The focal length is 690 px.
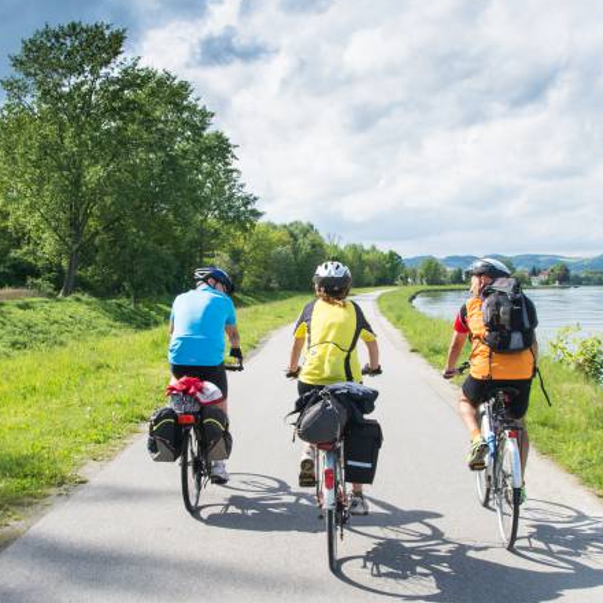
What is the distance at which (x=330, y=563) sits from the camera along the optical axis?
13.2 ft

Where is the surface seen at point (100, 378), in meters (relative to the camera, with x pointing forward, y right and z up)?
(11.68, -3.39, -1.32)

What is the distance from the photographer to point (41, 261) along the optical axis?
39.9m

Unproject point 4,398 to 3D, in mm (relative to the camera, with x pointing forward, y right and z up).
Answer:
(9930, -4262, -1395)

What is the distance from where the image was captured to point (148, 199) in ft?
127

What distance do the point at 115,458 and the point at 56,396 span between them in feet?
12.2

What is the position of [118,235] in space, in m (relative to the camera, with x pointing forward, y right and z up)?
(39.78, -10.39, 3.74)

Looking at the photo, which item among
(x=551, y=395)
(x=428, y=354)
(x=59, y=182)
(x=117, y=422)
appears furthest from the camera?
(x=59, y=182)

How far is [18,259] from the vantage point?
42257 mm

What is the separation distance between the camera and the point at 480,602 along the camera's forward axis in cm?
358

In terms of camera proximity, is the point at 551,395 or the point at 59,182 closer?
the point at 551,395

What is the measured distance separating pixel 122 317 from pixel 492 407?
95.8ft

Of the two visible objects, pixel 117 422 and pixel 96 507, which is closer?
pixel 96 507

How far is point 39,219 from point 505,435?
3438 centimetres

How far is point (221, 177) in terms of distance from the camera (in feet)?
171

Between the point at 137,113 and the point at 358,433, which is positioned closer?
the point at 358,433

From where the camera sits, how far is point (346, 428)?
4.37 m

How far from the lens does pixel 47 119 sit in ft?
114

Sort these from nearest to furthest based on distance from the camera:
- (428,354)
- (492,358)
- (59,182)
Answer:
1. (492,358)
2. (428,354)
3. (59,182)

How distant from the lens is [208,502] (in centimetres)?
542

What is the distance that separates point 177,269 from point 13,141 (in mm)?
14113

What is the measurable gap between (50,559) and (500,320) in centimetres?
331

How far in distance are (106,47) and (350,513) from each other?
35.8 m
